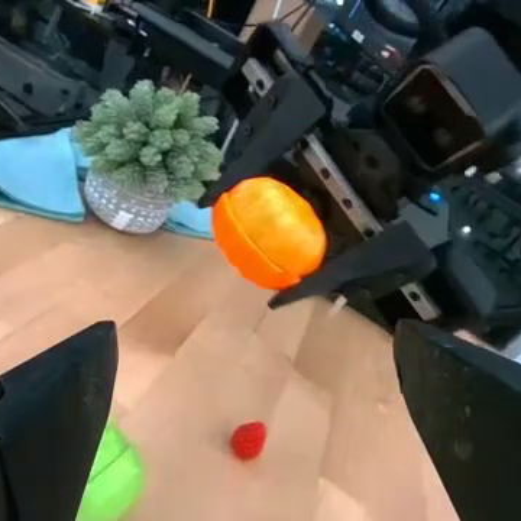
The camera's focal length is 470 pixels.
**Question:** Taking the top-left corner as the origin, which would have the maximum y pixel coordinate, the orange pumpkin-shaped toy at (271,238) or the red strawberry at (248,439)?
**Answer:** the red strawberry

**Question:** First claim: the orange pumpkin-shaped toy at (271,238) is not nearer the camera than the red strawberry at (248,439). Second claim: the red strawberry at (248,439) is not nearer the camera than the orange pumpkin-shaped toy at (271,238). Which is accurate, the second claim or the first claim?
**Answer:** the second claim

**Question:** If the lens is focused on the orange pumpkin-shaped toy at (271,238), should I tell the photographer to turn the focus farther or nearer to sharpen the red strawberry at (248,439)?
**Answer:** farther

